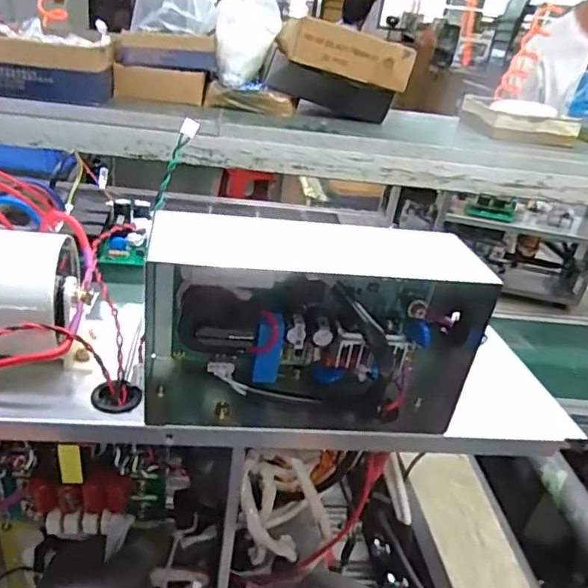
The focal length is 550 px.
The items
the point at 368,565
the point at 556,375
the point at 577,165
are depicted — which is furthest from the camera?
the point at 556,375

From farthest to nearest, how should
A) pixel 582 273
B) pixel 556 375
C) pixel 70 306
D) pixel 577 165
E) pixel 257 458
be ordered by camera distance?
pixel 582 273 → pixel 556 375 → pixel 577 165 → pixel 257 458 → pixel 70 306

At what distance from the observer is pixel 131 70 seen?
0.828m

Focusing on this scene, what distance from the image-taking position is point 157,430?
315 millimetres

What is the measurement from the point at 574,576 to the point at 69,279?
168.1cm

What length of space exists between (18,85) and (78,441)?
58.2cm

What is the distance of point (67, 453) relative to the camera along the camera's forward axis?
0.324 metres

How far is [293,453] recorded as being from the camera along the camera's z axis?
0.381 m

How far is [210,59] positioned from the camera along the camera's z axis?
2.855ft

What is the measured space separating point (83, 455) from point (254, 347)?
132mm

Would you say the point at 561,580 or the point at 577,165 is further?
the point at 561,580

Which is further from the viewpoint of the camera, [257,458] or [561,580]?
[561,580]

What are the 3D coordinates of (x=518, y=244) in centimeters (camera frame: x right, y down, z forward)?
(53.4, -11.3, 138.6)

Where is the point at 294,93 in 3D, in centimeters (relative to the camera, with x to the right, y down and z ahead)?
(-0.3, -29.2, 85.1)

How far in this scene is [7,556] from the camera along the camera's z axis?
0.445 m

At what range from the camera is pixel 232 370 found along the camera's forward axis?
0.346 metres

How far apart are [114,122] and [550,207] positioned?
3.373 feet

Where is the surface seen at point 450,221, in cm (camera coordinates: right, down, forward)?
(36.7, -16.7, 136.7)

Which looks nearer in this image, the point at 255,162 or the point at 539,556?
the point at 255,162

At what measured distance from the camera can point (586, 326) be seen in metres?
1.307

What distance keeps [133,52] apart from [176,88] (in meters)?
0.077

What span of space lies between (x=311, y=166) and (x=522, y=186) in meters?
0.296

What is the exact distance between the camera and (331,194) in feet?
6.302
